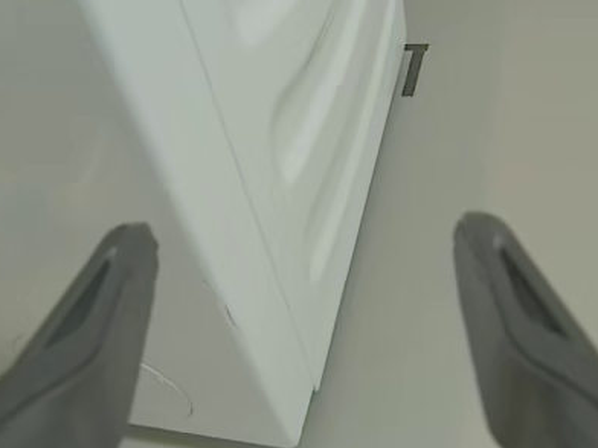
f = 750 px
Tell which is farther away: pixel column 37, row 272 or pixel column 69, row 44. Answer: pixel column 37, row 272
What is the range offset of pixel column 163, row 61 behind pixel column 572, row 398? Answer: 7.6 inches
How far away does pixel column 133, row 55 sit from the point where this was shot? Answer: 9.8 inches
